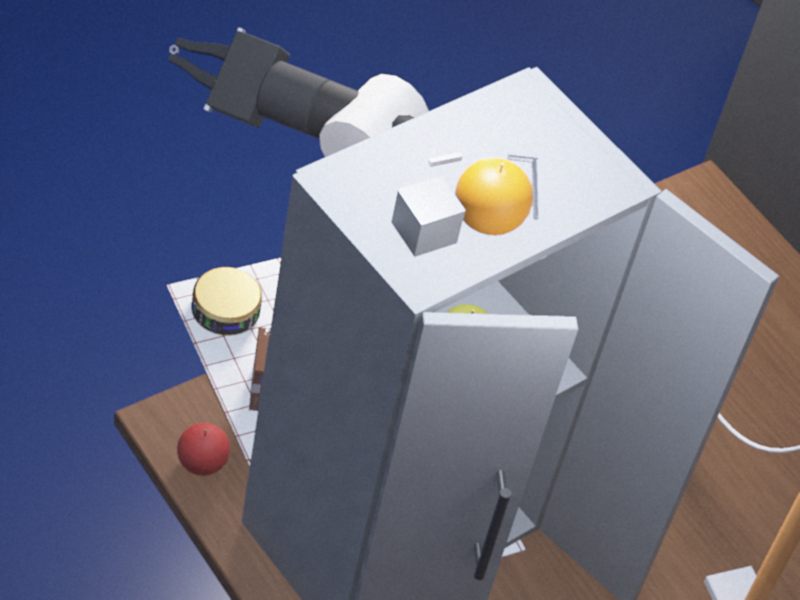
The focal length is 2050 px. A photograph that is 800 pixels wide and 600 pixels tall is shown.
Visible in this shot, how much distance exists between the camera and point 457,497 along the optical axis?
1.993 metres

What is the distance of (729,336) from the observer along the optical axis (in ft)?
6.378

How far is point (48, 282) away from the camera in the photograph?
3330mm

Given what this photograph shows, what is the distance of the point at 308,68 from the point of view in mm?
3730

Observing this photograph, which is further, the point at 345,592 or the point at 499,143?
the point at 345,592

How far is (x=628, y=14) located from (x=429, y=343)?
2266 millimetres

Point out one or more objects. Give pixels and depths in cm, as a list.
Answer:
- hex key (534, 179): 190.0 cm

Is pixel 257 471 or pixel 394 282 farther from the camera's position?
pixel 257 471

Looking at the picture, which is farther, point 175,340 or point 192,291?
point 175,340

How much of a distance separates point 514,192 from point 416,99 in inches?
21.13

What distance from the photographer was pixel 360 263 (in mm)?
1828

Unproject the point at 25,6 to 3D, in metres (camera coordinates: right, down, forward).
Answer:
(-0.682, -0.534, 3.728)

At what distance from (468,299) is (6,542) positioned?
1.119 meters

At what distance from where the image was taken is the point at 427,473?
195.7cm

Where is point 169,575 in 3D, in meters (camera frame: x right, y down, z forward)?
(-0.339, 0.405, 3.014)

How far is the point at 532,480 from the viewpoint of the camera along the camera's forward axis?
230.7 cm

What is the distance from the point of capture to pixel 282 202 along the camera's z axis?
3513 millimetres

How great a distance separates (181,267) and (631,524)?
1.356 metres
